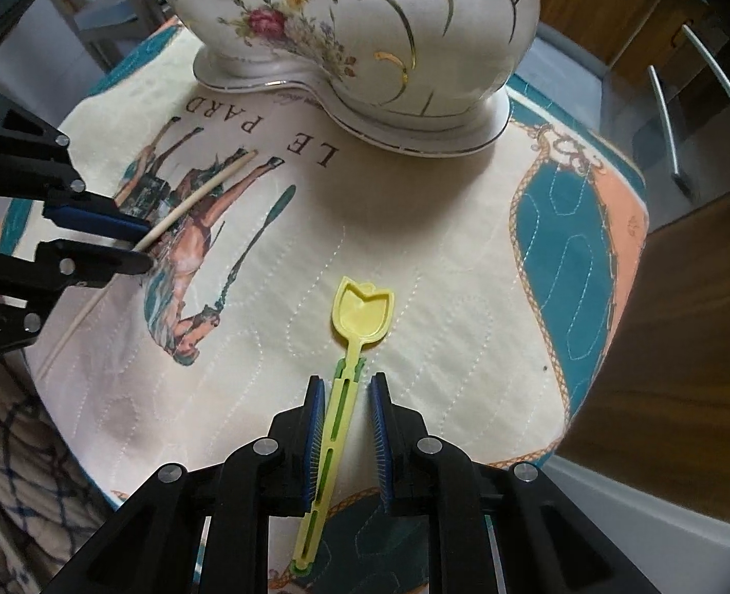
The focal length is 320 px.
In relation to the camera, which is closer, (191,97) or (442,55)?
(442,55)

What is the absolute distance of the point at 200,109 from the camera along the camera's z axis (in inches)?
5.89

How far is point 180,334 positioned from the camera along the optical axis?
0.413 feet

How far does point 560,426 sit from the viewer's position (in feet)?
0.408

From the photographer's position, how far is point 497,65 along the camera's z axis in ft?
0.263

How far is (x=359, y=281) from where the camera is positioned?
13.4 cm

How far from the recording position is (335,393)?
123 millimetres

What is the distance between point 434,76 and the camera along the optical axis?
0.278 ft

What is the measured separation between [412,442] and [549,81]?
0.813 feet

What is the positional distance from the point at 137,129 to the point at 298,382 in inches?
7.57

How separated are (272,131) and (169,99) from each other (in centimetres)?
9.3

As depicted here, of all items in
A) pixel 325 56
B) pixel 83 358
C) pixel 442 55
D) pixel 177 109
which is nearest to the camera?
pixel 442 55

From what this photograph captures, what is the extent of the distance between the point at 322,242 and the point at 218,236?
5.0cm

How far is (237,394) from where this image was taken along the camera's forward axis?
0.122 metres

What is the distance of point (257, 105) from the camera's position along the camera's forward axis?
150 mm

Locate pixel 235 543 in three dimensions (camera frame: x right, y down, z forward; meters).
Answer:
(-0.025, 0.048, 0.044)

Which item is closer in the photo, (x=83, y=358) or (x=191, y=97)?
(x=83, y=358)

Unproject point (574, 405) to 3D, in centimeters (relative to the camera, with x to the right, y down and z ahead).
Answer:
(10.6, 5.2, 12.7)

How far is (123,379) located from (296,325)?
96 millimetres

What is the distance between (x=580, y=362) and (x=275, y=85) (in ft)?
0.674

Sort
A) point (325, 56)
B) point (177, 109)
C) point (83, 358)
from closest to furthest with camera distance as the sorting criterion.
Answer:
point (325, 56) → point (83, 358) → point (177, 109)

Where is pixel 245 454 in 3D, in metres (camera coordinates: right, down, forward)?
(-0.031, 0.041, 0.071)

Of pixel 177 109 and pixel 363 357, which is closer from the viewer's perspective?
pixel 363 357
